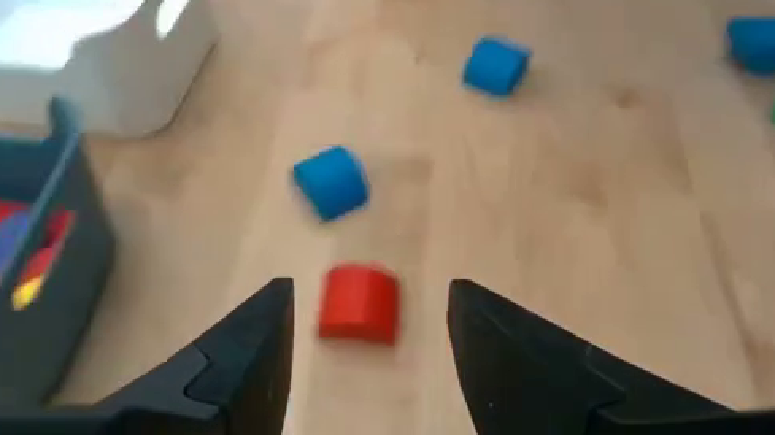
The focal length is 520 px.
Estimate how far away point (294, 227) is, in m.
0.275
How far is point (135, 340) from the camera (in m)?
0.243
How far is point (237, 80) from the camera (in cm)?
35.0
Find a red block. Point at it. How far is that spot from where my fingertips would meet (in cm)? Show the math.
Where the fingertips would meet: pixel (371, 311), depth ≈ 11.0 cm
Red block: pixel (358, 307), depth ≈ 22.6 cm
Forward = object depth - fingertip depth = 22.6 - 11.0 = 11.6 cm
Right of the fingertips ≈ 0.5 cm
Down from the fingertips ≈ 1.8 cm
Total distance = √(forward² + right² + down²) = √(11.6² + 0.5² + 1.8²) = 11.7 cm
